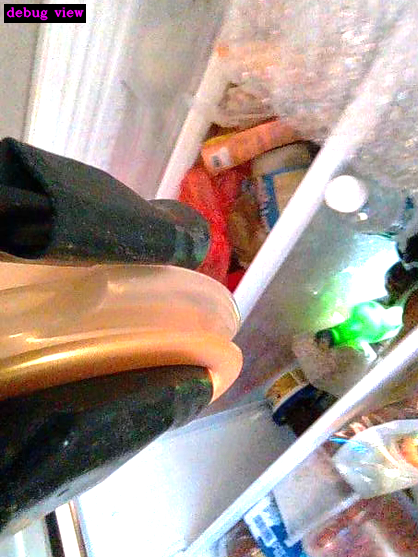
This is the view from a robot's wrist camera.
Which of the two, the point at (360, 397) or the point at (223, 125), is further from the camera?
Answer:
The point at (223, 125)
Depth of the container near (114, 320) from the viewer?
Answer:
7.1 centimeters
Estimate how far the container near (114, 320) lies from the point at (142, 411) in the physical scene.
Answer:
1.8 centimeters
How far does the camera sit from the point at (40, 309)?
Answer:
6.8 centimeters
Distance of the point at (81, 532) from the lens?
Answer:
45.8 centimeters
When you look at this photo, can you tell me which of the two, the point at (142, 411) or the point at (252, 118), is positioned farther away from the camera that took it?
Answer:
The point at (252, 118)
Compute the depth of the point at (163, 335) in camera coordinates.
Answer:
7.4 centimeters
